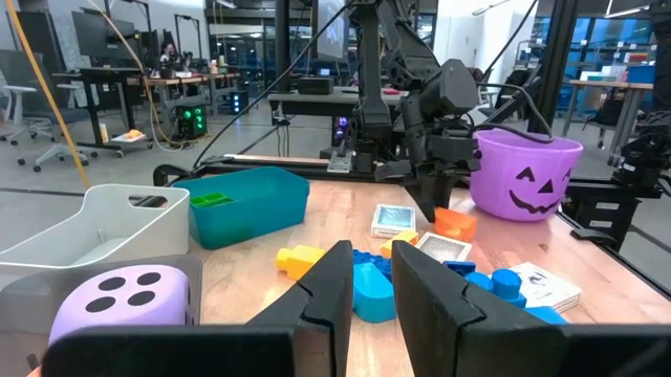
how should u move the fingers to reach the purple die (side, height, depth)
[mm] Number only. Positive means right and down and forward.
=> -157, +98, +107
